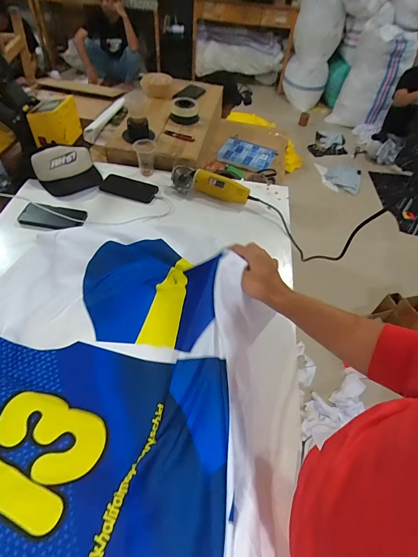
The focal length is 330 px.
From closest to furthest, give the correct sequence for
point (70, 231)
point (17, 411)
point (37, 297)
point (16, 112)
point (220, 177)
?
1. point (17, 411)
2. point (37, 297)
3. point (70, 231)
4. point (220, 177)
5. point (16, 112)

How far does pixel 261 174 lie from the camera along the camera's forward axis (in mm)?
1200

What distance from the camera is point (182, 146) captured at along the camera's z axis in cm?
107.8

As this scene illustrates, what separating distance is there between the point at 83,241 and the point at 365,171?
7.675 feet

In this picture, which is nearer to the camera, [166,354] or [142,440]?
[142,440]

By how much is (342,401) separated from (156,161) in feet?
4.007

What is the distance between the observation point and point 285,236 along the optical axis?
910mm

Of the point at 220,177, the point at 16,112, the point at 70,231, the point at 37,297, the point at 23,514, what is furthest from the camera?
the point at 16,112

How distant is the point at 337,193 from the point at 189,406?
2110 mm

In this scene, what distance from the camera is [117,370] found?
2.159 ft

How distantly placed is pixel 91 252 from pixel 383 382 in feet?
2.206

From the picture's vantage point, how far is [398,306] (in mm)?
1545

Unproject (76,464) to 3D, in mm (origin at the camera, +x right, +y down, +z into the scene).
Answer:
(-204, 287, 512)

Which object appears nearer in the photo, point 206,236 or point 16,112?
point 206,236

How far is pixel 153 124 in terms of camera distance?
3.766ft

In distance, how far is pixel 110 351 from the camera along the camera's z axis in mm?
675

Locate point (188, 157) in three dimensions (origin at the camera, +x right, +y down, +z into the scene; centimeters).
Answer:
(-6.4, -38.9, 106.3)

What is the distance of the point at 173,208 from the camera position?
957 mm

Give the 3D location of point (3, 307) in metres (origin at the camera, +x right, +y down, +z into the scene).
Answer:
(-0.433, 0.060, 0.700)

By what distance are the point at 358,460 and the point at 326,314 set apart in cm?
21.5

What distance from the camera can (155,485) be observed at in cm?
49.0

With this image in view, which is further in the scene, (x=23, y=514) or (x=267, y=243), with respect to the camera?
(x=267, y=243)

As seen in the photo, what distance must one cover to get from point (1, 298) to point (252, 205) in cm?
67.1
